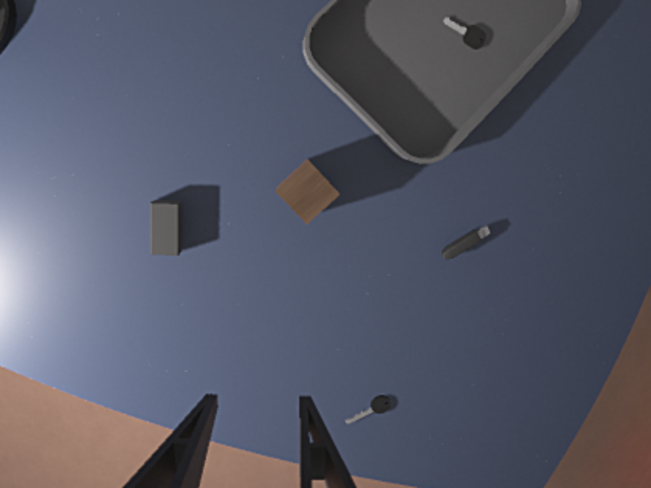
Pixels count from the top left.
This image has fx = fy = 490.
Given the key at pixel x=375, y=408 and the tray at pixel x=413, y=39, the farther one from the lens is the key.
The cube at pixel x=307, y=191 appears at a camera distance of 410 mm.
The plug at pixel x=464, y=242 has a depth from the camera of 459 mm.
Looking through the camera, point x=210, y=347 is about 475 mm away.
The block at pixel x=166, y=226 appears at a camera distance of 425 mm.
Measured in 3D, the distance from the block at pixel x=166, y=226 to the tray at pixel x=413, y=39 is 282 mm.
